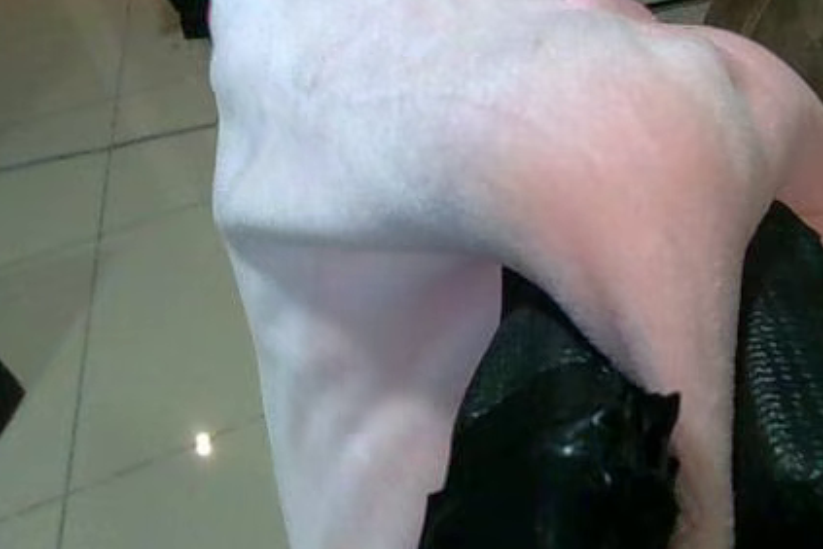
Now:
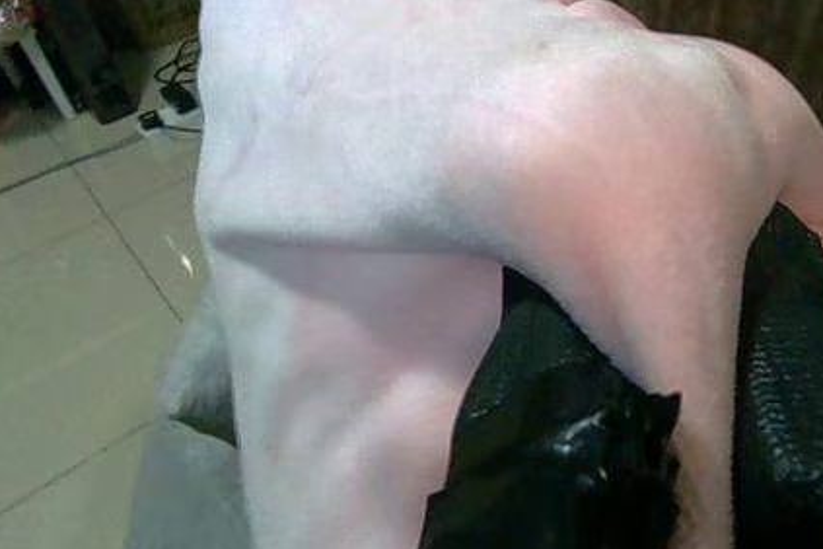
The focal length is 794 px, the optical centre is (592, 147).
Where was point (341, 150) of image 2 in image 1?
moved
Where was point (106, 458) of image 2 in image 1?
hidden
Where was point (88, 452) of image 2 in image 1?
hidden
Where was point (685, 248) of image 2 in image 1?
moved
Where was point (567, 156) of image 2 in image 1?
moved
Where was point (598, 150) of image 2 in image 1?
moved
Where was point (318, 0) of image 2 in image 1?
moved
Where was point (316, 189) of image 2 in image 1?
moved
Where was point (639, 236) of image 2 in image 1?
moved
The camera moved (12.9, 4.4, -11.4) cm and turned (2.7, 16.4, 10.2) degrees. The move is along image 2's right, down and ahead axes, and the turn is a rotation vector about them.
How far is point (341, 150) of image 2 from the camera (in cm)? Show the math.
Same point in image 1: it moved, so can't triangulate
Depth by eye ≈ 10.6 cm
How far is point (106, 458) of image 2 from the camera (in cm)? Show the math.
Same point in image 1: hidden, so can't triangulate
Depth by eye ≈ 110.5 cm
